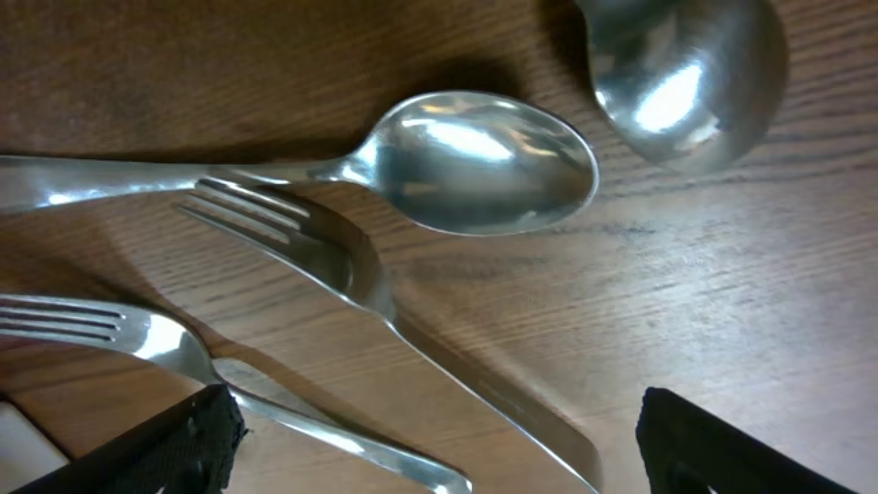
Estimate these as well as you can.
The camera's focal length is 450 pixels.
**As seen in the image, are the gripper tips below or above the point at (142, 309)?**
Below.

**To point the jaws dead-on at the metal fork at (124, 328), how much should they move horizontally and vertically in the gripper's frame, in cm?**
11.4 cm to the left, 2.3 cm down.

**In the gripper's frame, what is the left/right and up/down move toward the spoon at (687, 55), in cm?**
6.6 cm to the right, 6.8 cm up.

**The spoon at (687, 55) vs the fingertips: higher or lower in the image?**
Higher.

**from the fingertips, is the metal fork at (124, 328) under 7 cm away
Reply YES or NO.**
NO.

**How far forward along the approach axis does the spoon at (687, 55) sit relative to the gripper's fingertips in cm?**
Around 5.4 cm.

